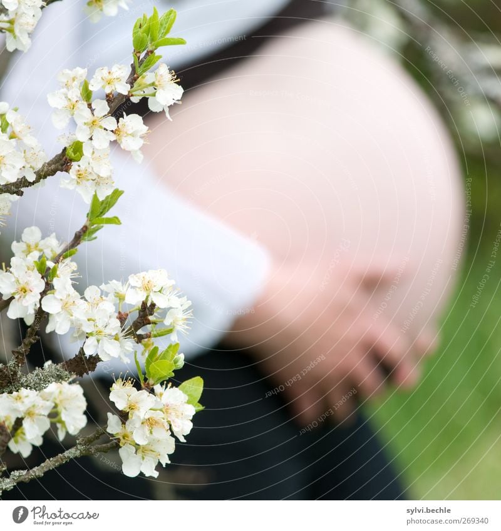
Query: Does the white blossom at pixel (67, 406) lie farther from the camera than the spot at pixel (256, 162)?
Result: no
Query: Which has the larger depth value, the spot at pixel (319, 35) or the green leaf at pixel (154, 25)? Tell me briefly.
Result: The farther one is the spot at pixel (319, 35).
Query: Is the spot at pixel (195, 227) less than 100 cm away from where the picture was taken?
Result: yes
Query: Can you estimate how far the green leaf at pixel (154, 25) is from the white blossom at pixel (67, 406)? Tell me briefly.
Result: My estimate is 18.3 cm.
Query: Give the depth of the spot at pixel (249, 39) relative to the camera. Tell me briefly.
Result: That's 60.1 cm.
